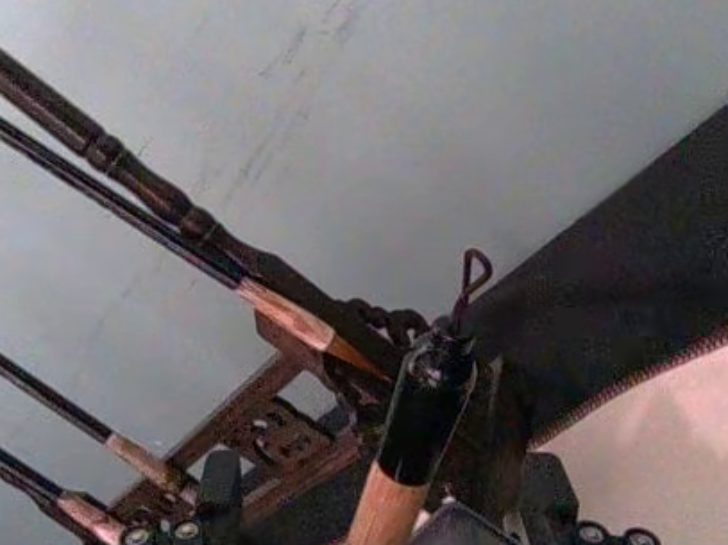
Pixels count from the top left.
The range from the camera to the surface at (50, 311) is 564 mm.
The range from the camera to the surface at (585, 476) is 252 mm.
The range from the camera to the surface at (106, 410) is 630 mm.
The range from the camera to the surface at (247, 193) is 444 mm.
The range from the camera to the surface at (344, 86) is 383 mm.
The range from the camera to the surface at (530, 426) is 304 mm.
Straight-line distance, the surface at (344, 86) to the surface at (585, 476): 235 mm.
